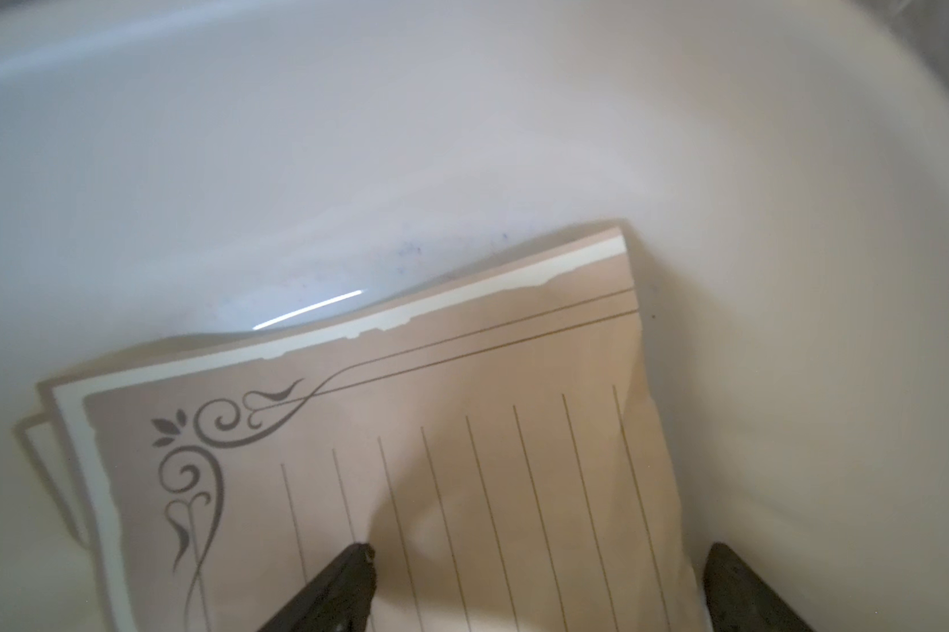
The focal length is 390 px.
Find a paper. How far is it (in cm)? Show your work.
Position in the image: (445, 428)
Opposite edges: (104, 593), (667, 456)
Size in pixels = √((667 − 104)² + (593 − 456)²) = 579 px
True size ≈ 15.3 cm
Distance from the camera = focal length × true size / size in pixels = 390 × 15.3 / 579 = 10.3 cm
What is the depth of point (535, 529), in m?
0.102
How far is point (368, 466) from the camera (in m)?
0.102
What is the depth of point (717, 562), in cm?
8.7
